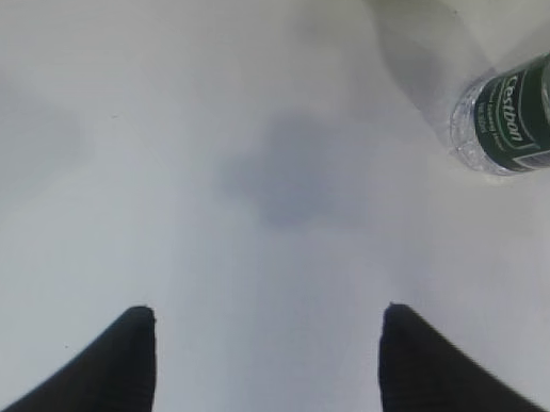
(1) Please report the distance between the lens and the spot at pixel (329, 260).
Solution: 295 mm.
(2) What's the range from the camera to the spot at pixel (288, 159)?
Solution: 293 mm.
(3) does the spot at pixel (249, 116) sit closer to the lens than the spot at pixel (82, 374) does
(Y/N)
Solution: N.
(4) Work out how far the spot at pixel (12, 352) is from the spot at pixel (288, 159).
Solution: 172 mm.
